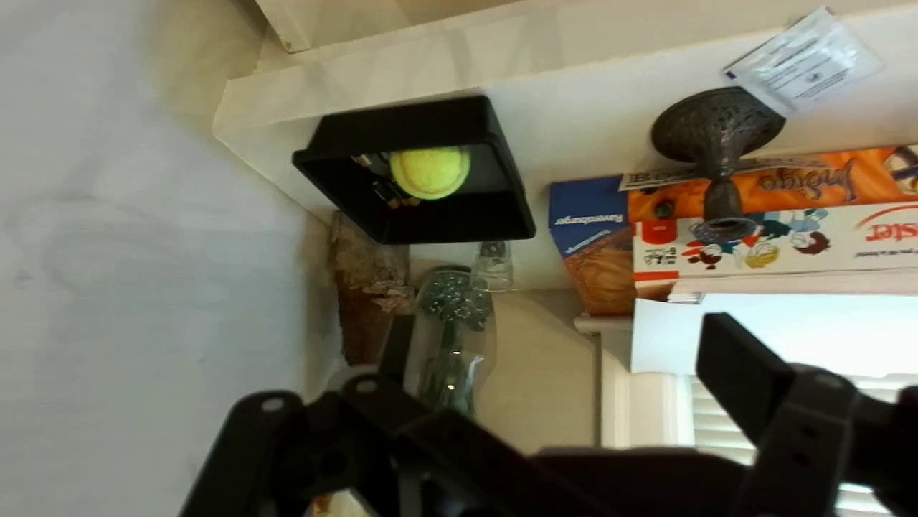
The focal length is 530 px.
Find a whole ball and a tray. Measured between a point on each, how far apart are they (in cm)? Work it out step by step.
Whole ball: at (429, 172), depth: about 39.8 cm
Tray: at (408, 126), depth: about 37.8 cm
Difference in the image plane: about 3.3 cm
Depth difference = 39.8 - 37.8 = 2.0 cm
Straight-line distance = sqrt(difference in the image plane^2 + depth difference^2) = sqrt(3.3^2 + 2.0^2) = 3.9 cm
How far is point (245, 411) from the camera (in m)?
0.104
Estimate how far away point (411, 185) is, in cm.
41.1
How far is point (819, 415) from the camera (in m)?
0.096
